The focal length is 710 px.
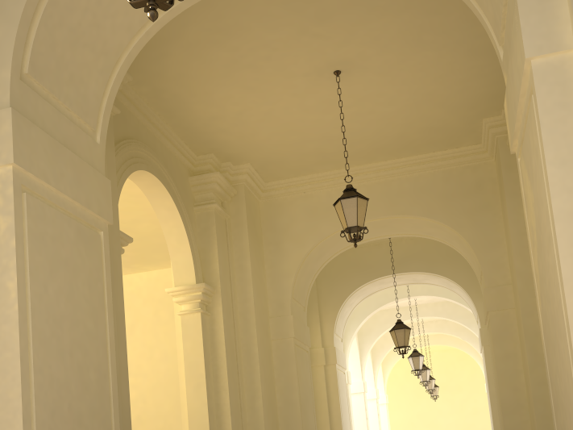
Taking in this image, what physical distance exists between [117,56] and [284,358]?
24.8ft

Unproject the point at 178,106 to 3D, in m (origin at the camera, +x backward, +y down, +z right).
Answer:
(-11.04, -1.55, -1.59)

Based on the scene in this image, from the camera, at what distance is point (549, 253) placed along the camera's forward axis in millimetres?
4557

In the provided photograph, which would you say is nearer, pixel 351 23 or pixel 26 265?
pixel 26 265

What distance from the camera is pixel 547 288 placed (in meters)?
4.78

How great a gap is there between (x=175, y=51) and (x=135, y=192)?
16.3 ft

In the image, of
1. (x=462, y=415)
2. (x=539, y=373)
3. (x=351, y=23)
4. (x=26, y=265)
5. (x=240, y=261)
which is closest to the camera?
(x=26, y=265)

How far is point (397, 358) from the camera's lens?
33.3 meters

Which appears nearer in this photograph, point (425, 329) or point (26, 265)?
point (26, 265)

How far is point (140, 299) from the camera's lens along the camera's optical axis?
1912 centimetres

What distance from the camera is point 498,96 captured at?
38.0 feet

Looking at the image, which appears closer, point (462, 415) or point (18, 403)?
point (18, 403)

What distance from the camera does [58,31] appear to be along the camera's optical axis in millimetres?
6093

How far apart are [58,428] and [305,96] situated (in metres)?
7.11

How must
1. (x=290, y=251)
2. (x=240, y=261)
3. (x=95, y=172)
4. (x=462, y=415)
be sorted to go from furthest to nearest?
(x=462, y=415)
(x=290, y=251)
(x=240, y=261)
(x=95, y=172)

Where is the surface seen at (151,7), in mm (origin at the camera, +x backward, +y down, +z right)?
(-3451, -906, -605)

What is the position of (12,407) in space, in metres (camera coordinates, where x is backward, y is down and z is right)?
(-4.75, 1.31, -1.89)

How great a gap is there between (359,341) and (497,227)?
563 inches

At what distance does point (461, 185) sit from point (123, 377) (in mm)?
7743

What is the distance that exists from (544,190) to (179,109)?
7450mm

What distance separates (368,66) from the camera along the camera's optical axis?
1045 cm

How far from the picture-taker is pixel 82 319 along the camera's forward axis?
228 inches

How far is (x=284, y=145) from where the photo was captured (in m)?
12.6
